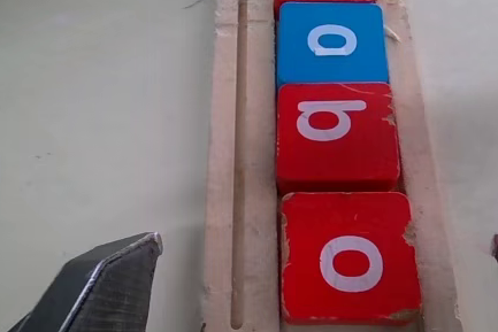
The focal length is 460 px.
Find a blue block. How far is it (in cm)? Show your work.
Pixel: (329, 28)
Opposite edges: (277, 44), (383, 41)
Span in pixels = √((383 − 277)² + (44 − 41)²) = 106 px
Physical span ≈ 3.0 cm
Distance from the camera = focal length × physical span / span in pixels = 460 × 3.0 / 106 = 13.0 cm
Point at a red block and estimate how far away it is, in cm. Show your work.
Pixel: (350, 270)
Opposite edges: (282, 258), (414, 258)
Span in pixels = 414 − 282 = 132 px
Physical span ≈ 3.0 cm
Distance from the camera = focal length × physical span / span in pixels = 460 × 3.0 / 132 = 10.5 cm
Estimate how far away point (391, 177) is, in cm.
11.1
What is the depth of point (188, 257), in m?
0.116
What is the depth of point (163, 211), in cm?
12.2
